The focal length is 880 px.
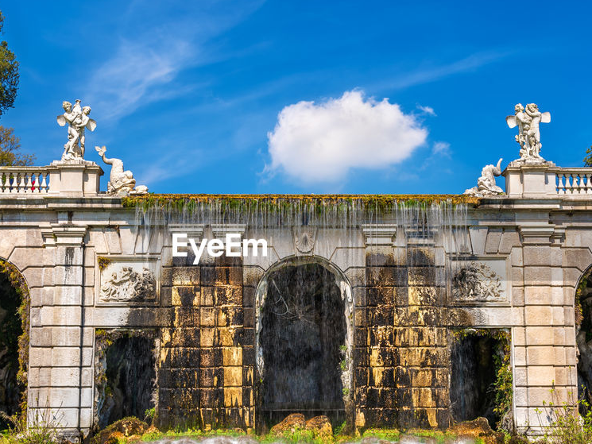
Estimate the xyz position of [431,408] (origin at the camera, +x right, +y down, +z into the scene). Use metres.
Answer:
(3.71, 5.10, 23.81)

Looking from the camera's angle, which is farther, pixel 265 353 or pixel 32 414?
pixel 265 353

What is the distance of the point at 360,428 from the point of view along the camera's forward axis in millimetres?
23601

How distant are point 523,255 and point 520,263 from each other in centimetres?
25

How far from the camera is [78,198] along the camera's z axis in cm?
2439

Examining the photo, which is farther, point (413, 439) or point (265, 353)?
point (265, 353)

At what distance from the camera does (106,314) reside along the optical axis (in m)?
24.4

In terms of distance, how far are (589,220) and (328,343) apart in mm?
9710

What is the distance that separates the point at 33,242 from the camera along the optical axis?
2465cm

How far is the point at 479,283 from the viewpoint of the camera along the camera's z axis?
24.7m

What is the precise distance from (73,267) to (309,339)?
351 inches

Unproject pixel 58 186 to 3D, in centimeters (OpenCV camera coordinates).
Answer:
(-669, -100, 2478)

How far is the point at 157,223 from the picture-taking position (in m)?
24.8

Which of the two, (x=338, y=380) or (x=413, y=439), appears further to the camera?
(x=338, y=380)

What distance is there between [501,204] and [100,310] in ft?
38.1

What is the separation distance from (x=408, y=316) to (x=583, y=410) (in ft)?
18.8

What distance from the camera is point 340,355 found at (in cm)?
2800

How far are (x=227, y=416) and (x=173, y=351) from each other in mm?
2314

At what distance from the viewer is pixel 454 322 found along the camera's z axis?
2446 centimetres

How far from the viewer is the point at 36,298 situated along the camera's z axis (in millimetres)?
24433

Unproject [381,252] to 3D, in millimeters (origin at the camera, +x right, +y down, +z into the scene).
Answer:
(2397, 876, 24706)
